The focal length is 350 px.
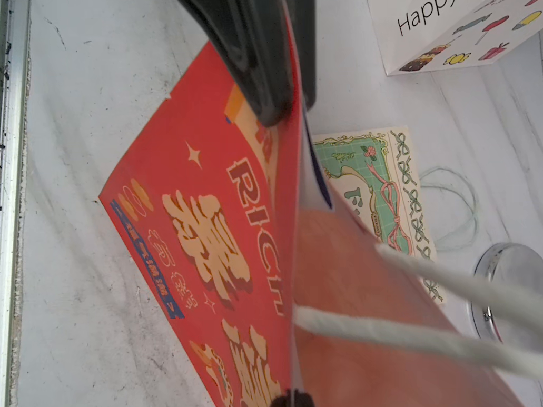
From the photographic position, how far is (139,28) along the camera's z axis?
336mm

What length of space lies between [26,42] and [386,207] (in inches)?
14.66

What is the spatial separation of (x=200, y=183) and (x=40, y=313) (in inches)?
9.04

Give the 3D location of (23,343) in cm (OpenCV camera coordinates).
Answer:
(-18.5, 9.8, 27.3)

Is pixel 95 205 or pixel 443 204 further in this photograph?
pixel 443 204

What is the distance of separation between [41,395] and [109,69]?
0.251 metres

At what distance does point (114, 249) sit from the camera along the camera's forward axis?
30.3 centimetres

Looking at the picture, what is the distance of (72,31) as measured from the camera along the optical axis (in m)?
0.316

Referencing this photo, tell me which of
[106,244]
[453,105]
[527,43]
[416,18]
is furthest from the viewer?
[527,43]

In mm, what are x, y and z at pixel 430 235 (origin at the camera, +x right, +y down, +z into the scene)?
(198, 37, 427)

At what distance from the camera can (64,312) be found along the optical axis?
0.934ft

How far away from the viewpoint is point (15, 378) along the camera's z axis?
10.56 inches

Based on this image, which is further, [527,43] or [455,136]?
[527,43]

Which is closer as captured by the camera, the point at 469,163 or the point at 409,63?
the point at 409,63

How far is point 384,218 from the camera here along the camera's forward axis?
1.322ft

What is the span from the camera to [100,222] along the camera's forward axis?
303mm

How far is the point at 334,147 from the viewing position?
0.391 meters

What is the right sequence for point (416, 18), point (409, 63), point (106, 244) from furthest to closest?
point (409, 63)
point (416, 18)
point (106, 244)

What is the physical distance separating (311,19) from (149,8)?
31.0 cm

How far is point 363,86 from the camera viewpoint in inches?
16.64

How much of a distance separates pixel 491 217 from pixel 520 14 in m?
0.233

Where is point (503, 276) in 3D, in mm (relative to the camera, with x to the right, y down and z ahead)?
(300, 88, 437)

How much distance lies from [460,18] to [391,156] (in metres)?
0.146
